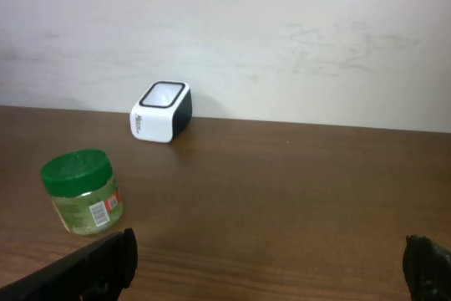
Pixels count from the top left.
Prompt: How far sideways must you move the gripper to be aligned with the printed barcode @ x=97, y=208?
Response: 19.2 centimeters left

Prompt: how much further forward from the jaw tips to the green lid @ x=77, y=172
Response: 18.1 centimeters

Prompt: How far do I shift left or right to line up with the green lid @ x=77, y=172?
Response: 20.3 centimeters left

